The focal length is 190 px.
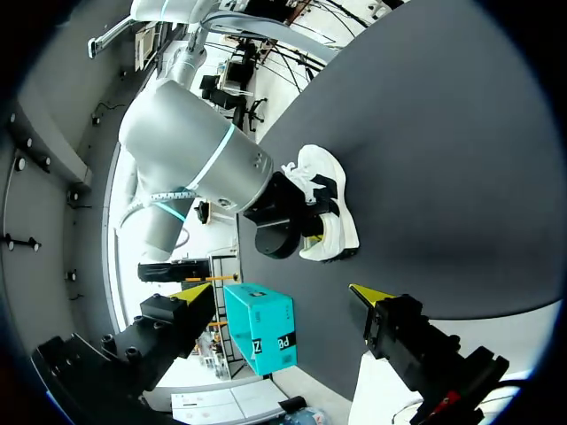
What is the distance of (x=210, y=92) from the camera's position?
2.605 m

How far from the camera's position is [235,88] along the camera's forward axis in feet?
12.180

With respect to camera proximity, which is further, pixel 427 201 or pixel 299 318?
pixel 299 318

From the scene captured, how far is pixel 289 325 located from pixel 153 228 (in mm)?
531

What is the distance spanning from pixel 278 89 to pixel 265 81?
2.961ft

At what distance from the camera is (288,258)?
623mm

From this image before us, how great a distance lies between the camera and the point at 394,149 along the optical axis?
0.286m

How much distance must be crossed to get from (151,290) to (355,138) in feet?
11.656

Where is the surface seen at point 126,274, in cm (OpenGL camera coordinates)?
(-273.3, -101.4, -233.4)

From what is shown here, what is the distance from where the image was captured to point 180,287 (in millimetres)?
2761

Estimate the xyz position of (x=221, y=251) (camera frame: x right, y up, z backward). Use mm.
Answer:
(-1092, -609, -3230)

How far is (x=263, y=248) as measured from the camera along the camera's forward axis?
0.268 meters

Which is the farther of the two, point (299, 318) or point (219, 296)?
point (219, 296)

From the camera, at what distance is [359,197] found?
0.369 metres

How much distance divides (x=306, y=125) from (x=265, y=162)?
0.394 metres

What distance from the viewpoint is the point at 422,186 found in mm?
243

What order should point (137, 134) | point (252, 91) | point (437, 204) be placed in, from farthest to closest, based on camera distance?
point (252, 91)
point (437, 204)
point (137, 134)

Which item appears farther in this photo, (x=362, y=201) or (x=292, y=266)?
(x=292, y=266)

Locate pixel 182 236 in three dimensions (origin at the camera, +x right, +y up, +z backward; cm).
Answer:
(-170.3, -33.7, -291.3)

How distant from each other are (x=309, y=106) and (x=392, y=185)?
0.383 m

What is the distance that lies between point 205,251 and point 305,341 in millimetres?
2951

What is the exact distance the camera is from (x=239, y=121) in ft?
9.380

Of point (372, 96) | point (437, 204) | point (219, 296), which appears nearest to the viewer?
point (437, 204)
